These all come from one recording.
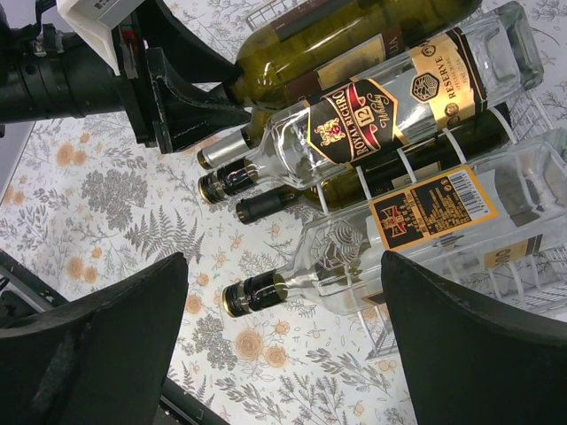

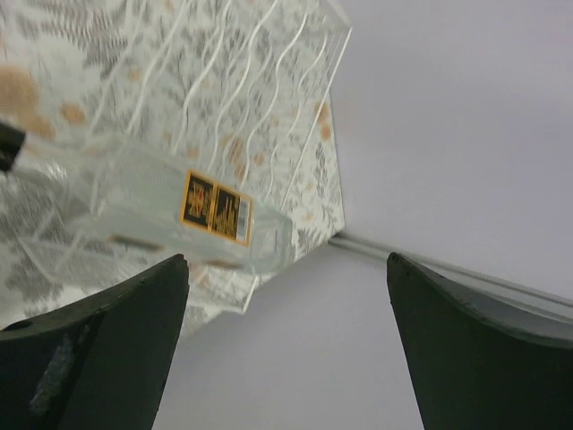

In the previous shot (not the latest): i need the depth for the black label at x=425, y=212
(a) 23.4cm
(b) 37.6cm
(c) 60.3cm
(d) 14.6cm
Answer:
(a)
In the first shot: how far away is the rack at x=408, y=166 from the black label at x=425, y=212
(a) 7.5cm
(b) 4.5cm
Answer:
(a)
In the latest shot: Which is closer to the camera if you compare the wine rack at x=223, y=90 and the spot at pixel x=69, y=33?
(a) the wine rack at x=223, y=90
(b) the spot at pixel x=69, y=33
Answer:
(b)
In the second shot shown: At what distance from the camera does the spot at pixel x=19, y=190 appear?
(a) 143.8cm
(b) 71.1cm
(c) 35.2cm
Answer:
(c)
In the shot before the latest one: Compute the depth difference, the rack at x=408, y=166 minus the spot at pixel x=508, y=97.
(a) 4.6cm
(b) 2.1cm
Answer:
(a)
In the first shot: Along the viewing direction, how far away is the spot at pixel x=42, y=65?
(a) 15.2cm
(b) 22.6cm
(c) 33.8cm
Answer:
(b)
